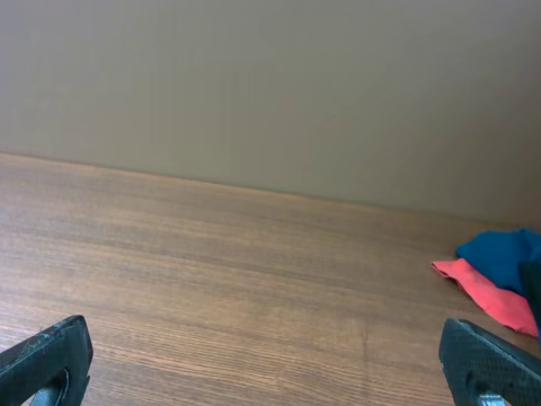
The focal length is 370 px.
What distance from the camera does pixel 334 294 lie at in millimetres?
394

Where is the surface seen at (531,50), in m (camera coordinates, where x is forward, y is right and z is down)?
(0.467, 0.340, -0.199)

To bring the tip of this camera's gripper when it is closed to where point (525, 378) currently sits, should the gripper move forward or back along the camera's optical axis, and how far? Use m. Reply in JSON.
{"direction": "back", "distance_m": 0.029}

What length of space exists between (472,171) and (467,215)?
0.253ft

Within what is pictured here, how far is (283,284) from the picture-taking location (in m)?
0.40

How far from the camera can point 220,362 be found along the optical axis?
30.3cm

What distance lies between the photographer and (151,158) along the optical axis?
2.028 feet

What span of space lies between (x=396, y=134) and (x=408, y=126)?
20mm

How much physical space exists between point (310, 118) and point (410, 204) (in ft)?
0.71

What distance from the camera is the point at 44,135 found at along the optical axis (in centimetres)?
62.7

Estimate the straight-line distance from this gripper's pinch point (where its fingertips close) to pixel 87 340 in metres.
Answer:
0.05

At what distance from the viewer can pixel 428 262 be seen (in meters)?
0.47

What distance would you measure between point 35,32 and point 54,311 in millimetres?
445

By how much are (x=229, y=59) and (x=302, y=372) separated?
1.389 feet

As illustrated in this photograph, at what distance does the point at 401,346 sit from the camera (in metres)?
0.34

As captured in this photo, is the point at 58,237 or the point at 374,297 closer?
the point at 374,297

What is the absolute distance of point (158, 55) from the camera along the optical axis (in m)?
0.54

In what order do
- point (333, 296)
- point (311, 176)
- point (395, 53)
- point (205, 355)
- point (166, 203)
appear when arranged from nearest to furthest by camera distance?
point (205, 355)
point (333, 296)
point (395, 53)
point (166, 203)
point (311, 176)

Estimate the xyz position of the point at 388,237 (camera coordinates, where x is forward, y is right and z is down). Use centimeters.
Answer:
(51.7, 16.8, 4.9)

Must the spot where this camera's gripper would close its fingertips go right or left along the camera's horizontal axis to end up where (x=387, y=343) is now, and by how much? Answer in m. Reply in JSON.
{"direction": "right", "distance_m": 0.109}

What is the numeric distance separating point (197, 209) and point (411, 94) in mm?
348

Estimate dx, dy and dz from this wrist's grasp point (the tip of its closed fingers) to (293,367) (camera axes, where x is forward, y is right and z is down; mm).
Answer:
(212, 19, 103)

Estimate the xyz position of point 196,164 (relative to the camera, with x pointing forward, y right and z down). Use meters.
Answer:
(0.611, -0.122, -0.065)

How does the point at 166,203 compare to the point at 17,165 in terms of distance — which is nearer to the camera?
the point at 166,203

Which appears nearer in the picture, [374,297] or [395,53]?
[374,297]

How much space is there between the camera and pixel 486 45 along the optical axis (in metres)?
0.47

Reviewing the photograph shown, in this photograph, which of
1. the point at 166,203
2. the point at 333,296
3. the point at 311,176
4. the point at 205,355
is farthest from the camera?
the point at 311,176
